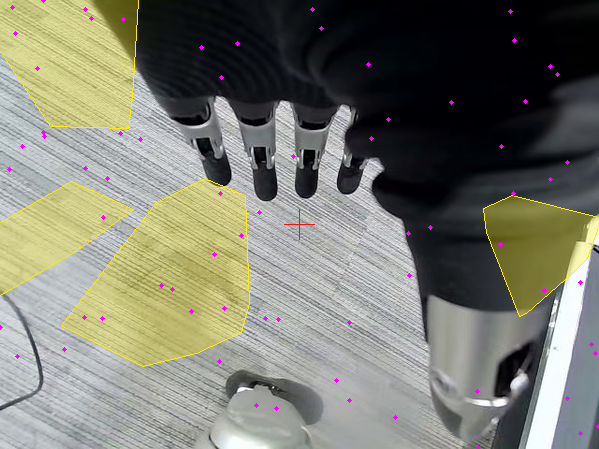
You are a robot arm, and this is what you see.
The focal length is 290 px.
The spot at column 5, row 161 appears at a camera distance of fifty-two centimetres.
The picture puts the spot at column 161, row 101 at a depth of nine centimetres.
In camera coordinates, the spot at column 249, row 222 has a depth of fifty-nine centimetres.
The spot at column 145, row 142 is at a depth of fifty-eight centimetres.
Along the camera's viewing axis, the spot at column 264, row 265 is fifty-seven centimetres out.
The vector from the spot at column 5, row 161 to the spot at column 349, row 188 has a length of sixty-six centimetres.
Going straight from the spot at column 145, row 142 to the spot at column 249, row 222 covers twenty-five centimetres.
